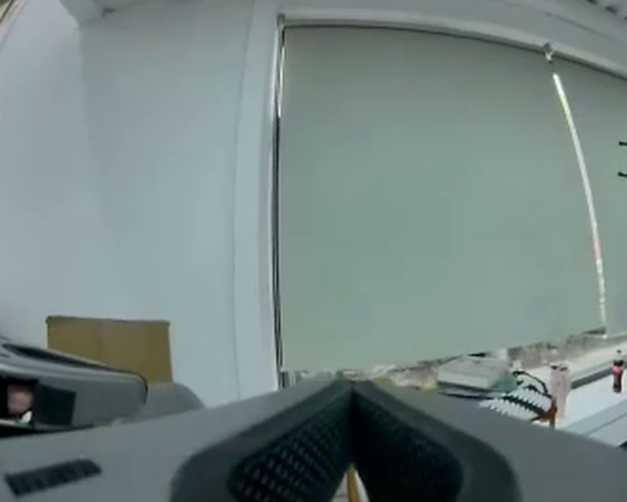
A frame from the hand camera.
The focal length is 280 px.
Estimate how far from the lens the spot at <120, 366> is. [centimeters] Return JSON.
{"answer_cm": 98.7}

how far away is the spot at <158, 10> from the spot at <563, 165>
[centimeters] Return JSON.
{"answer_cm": 242.9}

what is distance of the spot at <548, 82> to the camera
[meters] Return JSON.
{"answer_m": 1.259}

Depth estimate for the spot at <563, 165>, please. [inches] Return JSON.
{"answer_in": 46.9}

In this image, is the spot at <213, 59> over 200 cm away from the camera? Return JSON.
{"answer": false}

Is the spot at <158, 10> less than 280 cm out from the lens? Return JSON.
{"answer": true}

